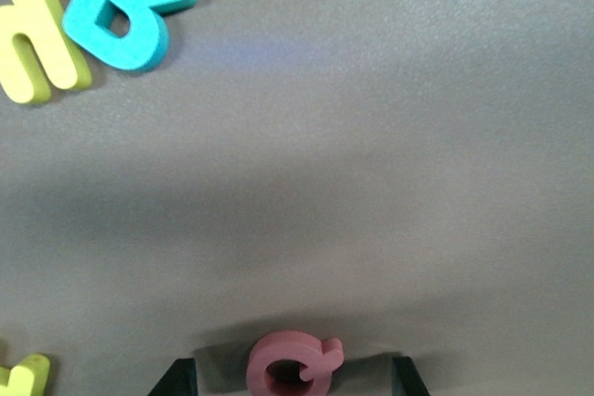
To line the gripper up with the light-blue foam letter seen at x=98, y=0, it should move 5.1 cm to the left and 12.8 cm up.
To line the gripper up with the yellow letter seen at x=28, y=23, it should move 7.2 cm to the left and 12.2 cm up.
